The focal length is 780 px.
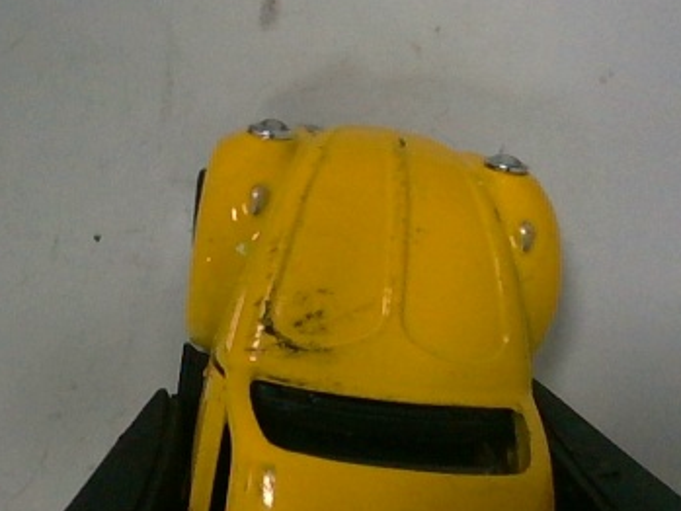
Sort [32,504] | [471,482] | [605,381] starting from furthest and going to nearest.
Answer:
[605,381] → [32,504] → [471,482]

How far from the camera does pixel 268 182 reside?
0.305ft

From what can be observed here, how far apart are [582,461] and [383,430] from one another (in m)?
0.02

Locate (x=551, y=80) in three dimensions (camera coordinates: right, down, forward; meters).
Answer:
(0.036, -0.030, 0.139)

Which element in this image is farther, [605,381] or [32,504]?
[605,381]

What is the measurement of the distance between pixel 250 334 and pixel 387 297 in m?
0.02

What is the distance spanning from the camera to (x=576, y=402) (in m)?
0.13

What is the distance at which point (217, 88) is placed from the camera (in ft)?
0.41

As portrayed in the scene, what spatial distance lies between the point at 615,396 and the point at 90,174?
93 millimetres

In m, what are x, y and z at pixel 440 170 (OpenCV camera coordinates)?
(0.012, -0.010, 0.096)

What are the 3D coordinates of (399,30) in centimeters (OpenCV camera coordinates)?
(1.0, -3.8, 13.3)

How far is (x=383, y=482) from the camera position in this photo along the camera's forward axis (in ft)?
0.26

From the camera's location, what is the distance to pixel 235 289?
90 mm

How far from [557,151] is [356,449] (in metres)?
0.08

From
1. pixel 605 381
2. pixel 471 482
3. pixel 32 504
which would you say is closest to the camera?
pixel 471 482

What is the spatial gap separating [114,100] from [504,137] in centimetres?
6.5

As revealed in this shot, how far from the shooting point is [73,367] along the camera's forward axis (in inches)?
4.44

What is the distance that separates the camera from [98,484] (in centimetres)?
7.8

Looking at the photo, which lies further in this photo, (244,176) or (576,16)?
(576,16)

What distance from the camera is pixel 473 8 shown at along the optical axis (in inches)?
5.38

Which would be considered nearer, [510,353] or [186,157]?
[510,353]

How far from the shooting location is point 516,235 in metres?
0.10

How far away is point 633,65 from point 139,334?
0.319ft
